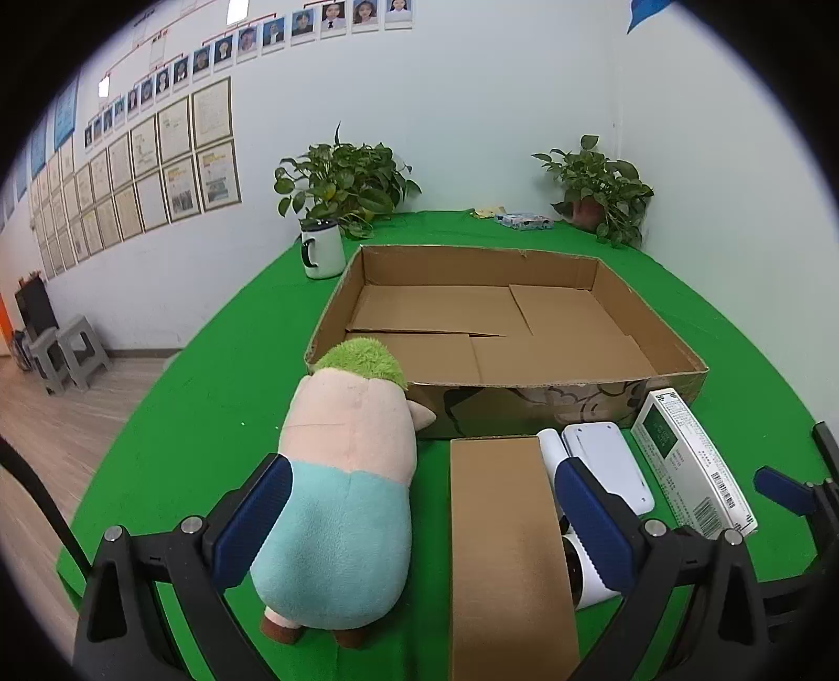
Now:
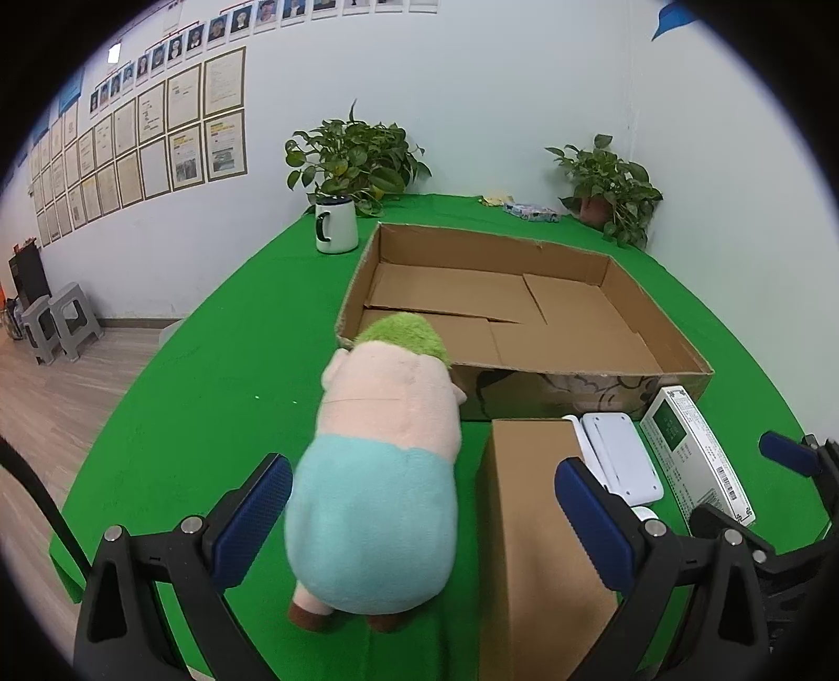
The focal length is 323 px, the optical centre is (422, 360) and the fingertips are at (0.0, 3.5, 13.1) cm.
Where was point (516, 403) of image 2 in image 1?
[492, 419]
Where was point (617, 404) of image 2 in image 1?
[602, 412]
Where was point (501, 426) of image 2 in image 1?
[459, 445]
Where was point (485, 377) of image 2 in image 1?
[451, 396]
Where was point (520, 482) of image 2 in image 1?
[476, 502]
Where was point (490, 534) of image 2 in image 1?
[451, 554]
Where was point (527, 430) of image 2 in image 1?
[487, 449]
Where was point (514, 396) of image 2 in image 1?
[488, 412]
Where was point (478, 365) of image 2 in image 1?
[442, 384]
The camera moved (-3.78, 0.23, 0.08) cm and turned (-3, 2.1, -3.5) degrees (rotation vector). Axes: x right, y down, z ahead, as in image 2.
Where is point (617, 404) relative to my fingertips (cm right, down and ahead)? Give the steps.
Match in image 1: (602, 412)
Lens distortion: too large to triangulate
Depth ≈ 28.8 cm
Right of the camera ≈ 20.3 cm
Down from the camera ≈ 4.5 cm
From the fingertips = (right, down, depth) - fingertips = (20.3, 4.5, 28.8) - (0.0, 3.5, 13.1) = (20.3, 1.0, 15.7) cm
Between the fingers? no
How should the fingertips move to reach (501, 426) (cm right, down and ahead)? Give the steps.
Match in image 1: (459, 445)
Lens distortion: small
Without the rotation = (459, 445) rotated by (3, -2.1, 3.5) degrees = (442, 429)
Disparity in x = 442 - 501 = -59 px
Pixels from centre = 442 - 422 = 20 px
Depth = (focal length * move right - pixels from centre * move ahead) / disparity = (323 * (-3.78) - 20 * 0.08) / (-59) = (-1220.94 - 1.6) / (-59) = -1222.54 / (-59) = 20.7 cm
Right of the camera ≈ 5.3 cm
Down from the camera ≈ 4.4 cm
From the fingertips = (right, down, depth) - fingertips = (5.3, 4.4, 20.7) - (0.0, 3.5, 13.1) = (5.3, 0.9, 7.6) cm
Between the fingers? no
